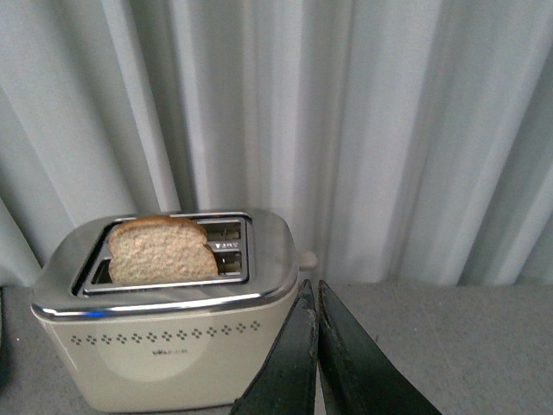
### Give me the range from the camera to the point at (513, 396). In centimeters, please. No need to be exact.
41 centimeters.

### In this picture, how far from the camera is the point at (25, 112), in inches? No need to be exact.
16 inches.

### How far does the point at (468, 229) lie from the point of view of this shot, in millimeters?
516 millimeters.

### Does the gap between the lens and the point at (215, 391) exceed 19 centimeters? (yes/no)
Yes.

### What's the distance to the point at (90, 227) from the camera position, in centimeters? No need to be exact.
39 centimeters.

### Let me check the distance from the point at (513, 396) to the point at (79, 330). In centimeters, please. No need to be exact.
48 centimeters.

